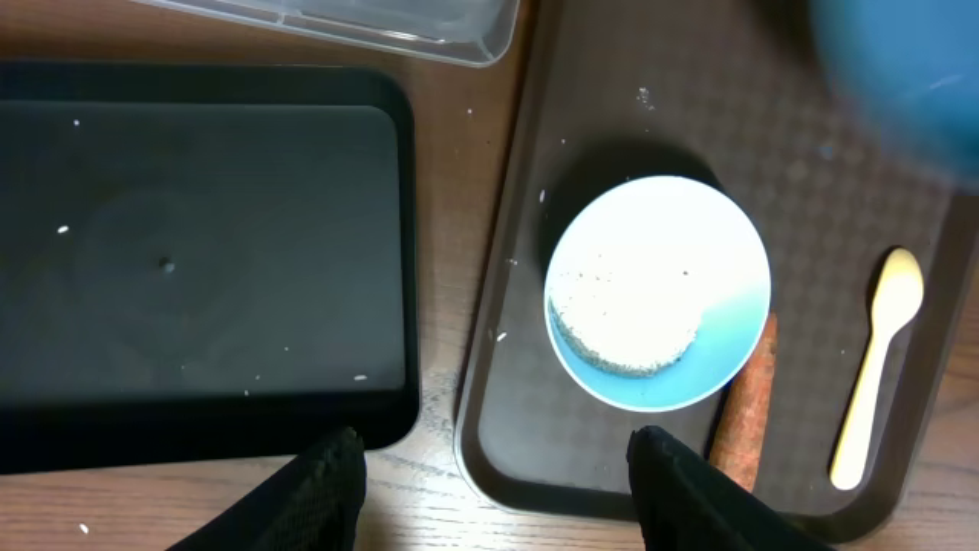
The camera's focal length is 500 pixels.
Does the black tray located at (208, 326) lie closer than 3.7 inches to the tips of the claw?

No.

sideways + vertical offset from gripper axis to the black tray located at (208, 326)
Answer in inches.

It's 6.1 inches to the left and 2.8 inches down.

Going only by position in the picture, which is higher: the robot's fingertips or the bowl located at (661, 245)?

In the picture, the bowl located at (661, 245) appears higher than the robot's fingertips.

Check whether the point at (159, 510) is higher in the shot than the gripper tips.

No.

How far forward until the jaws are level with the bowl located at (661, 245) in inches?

Roughly 7.6 inches.

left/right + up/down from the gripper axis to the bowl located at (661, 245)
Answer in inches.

To line the gripper up with the bowl located at (661, 245) in its own frame, it should move 3.8 inches to the right and 1.5 inches down.

